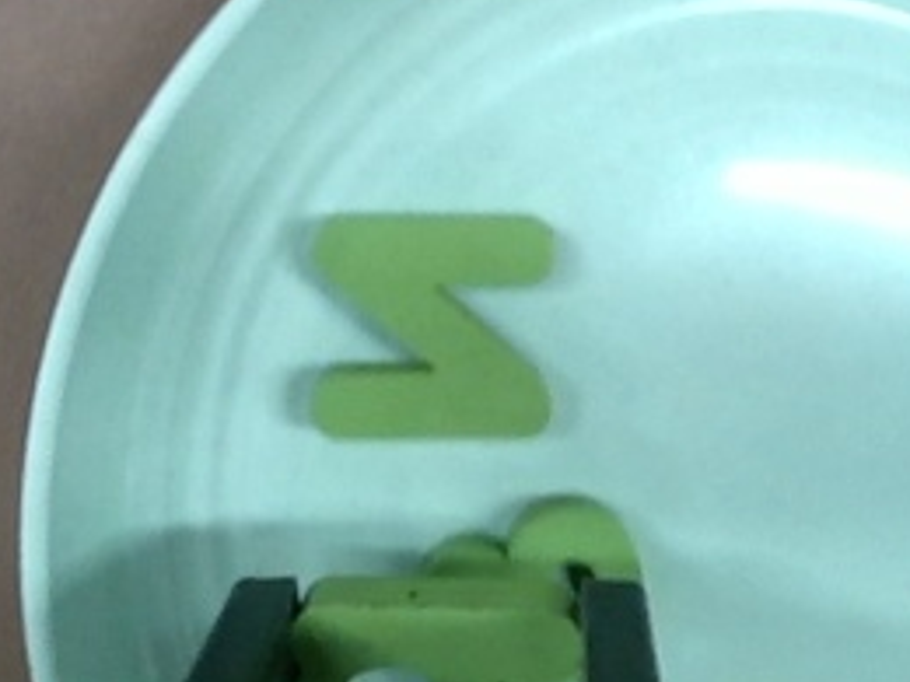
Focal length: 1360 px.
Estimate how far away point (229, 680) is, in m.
0.14
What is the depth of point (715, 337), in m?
0.19
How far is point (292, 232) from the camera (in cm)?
17.9
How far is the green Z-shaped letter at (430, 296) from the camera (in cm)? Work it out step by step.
True size ≈ 3.0 cm
Edges: (430, 215), (430, 438)
Apparent size = 438 - 215 = 223 px
Distance from the camera = focal length · true size / apparent size = 1360 · 3.0 / 223 = 18.3 cm
